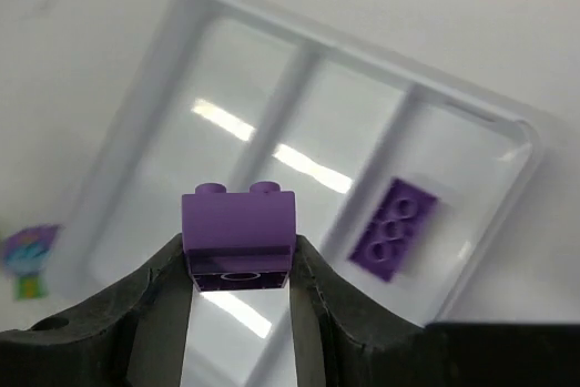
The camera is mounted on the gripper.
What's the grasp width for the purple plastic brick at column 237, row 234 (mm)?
33 mm
